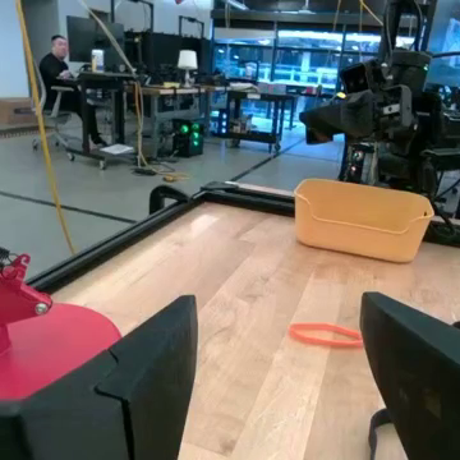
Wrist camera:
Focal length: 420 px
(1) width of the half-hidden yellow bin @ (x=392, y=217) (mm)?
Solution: 182 mm
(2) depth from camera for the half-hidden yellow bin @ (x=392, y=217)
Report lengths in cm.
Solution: 68.7 cm
